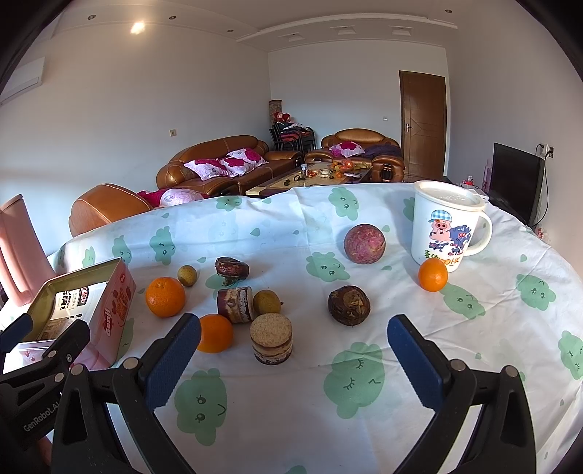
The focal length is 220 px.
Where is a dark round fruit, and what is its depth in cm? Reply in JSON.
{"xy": [349, 305], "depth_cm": 19.0}
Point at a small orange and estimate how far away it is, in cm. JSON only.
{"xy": [433, 274], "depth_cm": 20.8}
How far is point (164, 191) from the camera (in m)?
1.28
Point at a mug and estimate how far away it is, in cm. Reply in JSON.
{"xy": [443, 226], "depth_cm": 21.1}
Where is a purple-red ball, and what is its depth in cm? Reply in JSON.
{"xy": [364, 243], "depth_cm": 24.9}
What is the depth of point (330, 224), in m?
0.32
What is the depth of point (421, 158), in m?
3.50
